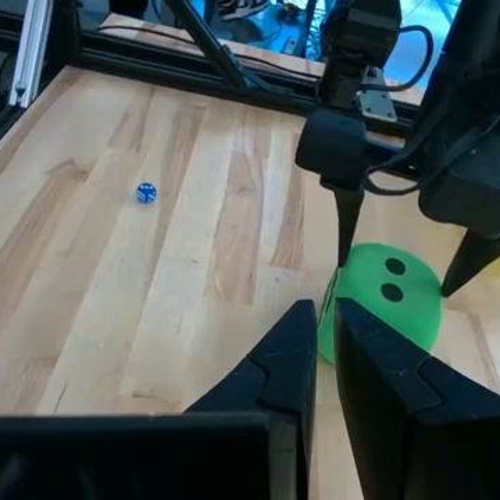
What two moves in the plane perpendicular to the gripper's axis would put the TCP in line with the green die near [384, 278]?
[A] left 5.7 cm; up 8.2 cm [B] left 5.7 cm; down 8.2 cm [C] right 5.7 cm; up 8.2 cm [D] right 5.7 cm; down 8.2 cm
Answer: D
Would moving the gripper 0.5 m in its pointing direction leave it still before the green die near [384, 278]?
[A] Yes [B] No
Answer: B
